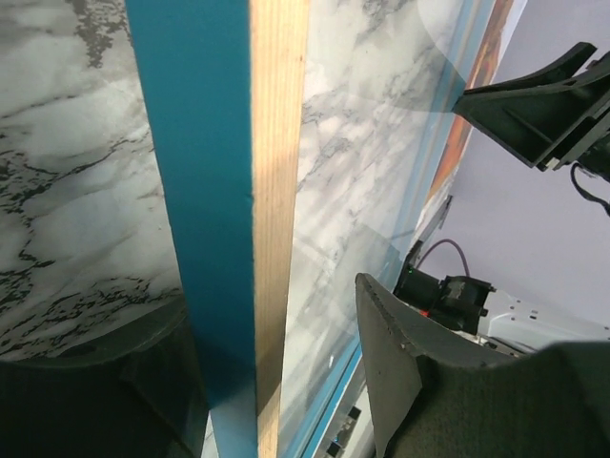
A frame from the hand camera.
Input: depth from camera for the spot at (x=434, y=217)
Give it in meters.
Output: 0.750 m.
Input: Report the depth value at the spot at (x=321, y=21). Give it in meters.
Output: 0.138 m.
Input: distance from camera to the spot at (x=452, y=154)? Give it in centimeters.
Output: 56.8 cm.
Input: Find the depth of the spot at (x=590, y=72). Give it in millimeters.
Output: 279 mm.
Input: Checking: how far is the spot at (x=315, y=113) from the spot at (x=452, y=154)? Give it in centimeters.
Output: 46.4 cm.
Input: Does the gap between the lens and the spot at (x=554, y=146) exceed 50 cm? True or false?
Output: False.
